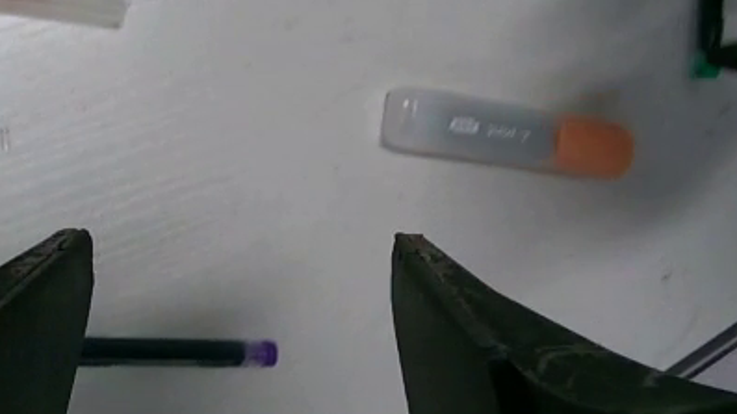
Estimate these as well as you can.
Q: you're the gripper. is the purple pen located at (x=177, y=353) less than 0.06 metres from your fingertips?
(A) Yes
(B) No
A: (B)
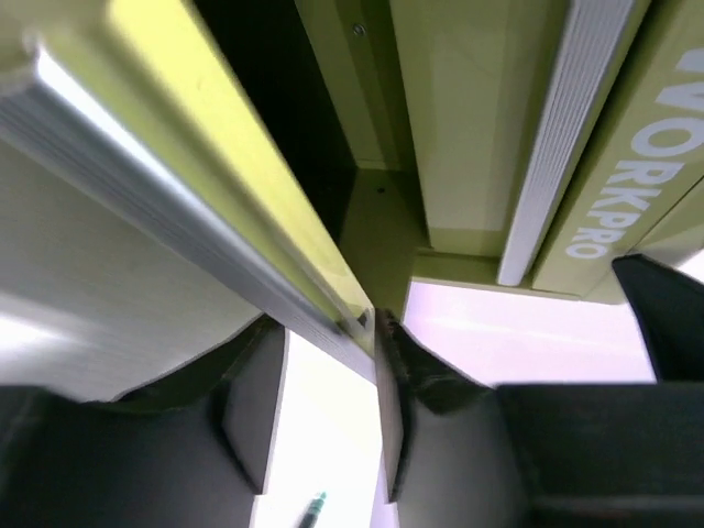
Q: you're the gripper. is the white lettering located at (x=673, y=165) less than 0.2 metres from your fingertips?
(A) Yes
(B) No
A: (A)
